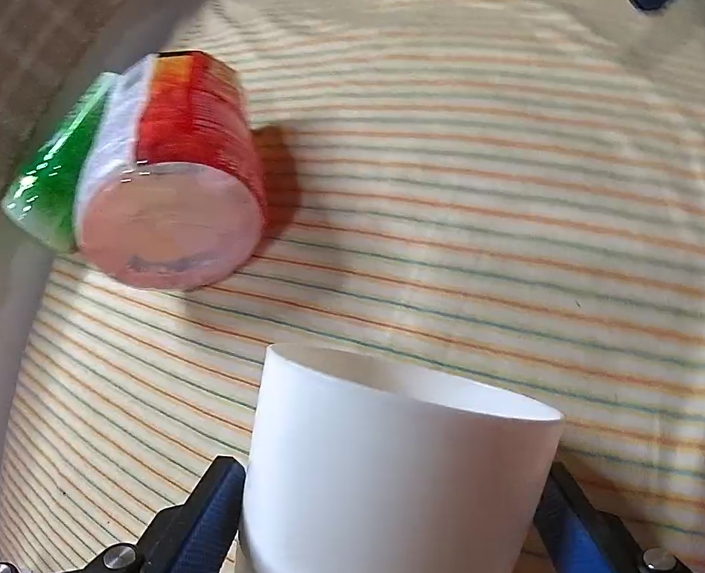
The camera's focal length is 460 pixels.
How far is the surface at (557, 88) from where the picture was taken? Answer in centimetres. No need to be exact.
18 centimetres.
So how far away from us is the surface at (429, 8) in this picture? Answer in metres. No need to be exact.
0.23 metres.
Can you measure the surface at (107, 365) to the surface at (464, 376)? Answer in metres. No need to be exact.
0.19 metres.
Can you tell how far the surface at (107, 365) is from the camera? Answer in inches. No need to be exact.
9 inches.
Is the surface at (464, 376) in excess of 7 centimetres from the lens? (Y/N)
Y.
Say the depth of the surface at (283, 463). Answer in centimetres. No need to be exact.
8 centimetres.
